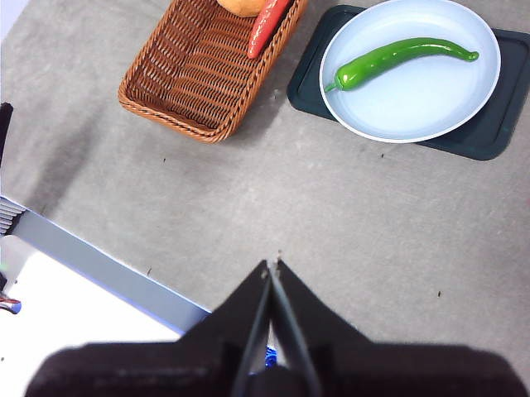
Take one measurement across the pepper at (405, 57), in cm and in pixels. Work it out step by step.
Actual span ≈ 14.3 cm
Opposite edges: (335, 74), (458, 45)
Span in pixels = √((458 − 335)² + (74 − 45)²) = 126 px
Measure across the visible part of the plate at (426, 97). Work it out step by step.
Actual span ≈ 19.8 cm
Opposite edges: (320, 71), (499, 71)
Span in pixels = 499 − 320 = 179 px
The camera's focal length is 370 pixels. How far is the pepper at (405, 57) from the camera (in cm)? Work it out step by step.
Depth = focal length × actual span ÷ span in pixels = 370 × 14.3 ÷ 126 = 42.0 cm
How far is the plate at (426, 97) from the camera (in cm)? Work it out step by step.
Depth = focal length × actual span ÷ span in pixels = 370 × 19.8 ÷ 179 = 40.9 cm
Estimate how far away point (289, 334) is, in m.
0.09
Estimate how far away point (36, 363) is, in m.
0.50
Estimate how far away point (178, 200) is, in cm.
51.1
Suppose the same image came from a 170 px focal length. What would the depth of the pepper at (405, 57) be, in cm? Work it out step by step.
Depth = focal length × actual span ÷ span in pixels = 170 × 14.3 ÷ 126 = 19.3 cm
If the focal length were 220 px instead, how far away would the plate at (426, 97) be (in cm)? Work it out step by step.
Depth = focal length × actual span ÷ span in pixels = 220 × 19.8 ÷ 179 = 24.3 cm
